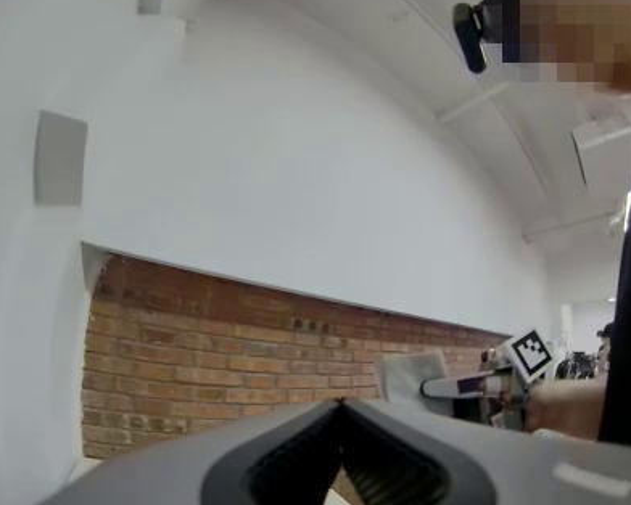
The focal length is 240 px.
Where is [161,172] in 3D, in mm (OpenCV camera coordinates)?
(-468, -253, 677)

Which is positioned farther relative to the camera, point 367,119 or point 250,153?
point 367,119

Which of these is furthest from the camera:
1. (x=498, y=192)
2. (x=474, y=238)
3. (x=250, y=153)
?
(x=498, y=192)

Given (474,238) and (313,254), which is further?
(474,238)

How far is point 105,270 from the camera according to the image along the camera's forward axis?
0.65 m

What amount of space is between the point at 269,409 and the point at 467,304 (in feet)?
4.41

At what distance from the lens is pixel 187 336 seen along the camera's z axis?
0.73m

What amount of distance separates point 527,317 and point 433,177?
2.11 meters

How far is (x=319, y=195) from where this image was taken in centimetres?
96.6

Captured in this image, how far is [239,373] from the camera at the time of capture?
2.558ft

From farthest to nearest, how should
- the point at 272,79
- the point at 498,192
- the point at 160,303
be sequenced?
the point at 498,192, the point at 272,79, the point at 160,303

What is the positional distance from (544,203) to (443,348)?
2.60 m

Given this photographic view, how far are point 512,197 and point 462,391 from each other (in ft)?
10.64

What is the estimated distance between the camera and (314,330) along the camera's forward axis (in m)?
0.97

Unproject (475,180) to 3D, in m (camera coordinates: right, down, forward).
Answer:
(1.445, -0.693, 1.957)

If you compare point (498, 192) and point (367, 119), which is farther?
point (498, 192)

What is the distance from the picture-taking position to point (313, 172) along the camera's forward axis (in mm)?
977

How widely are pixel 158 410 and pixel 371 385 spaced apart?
90.7 centimetres

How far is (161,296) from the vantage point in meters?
0.73

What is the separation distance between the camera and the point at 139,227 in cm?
61.3

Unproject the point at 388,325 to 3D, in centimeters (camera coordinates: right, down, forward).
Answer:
(38.1, 37.8, 118.7)

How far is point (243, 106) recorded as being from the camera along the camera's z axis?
2.884ft

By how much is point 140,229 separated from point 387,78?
1.82m
